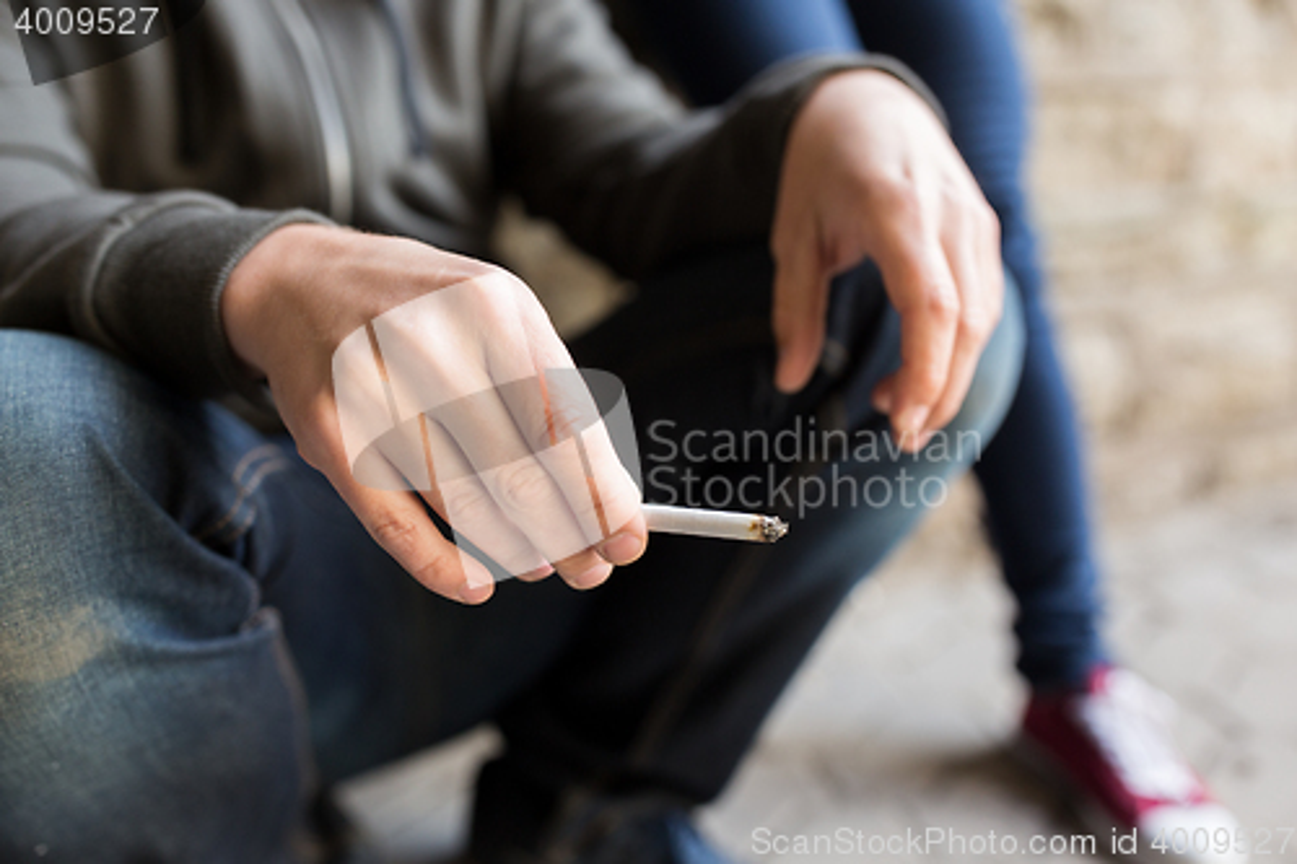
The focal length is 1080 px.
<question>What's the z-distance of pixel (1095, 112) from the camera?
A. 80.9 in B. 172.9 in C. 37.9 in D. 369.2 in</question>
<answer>C.</answer>
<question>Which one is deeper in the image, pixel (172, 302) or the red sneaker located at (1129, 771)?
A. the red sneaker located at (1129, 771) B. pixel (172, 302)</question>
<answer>A.</answer>
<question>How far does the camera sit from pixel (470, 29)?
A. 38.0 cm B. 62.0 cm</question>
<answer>B.</answer>
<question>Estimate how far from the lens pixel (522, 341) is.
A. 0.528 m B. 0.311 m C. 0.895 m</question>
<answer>B.</answer>
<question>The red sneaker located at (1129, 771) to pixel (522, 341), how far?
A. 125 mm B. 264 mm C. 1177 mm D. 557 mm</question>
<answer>D.</answer>
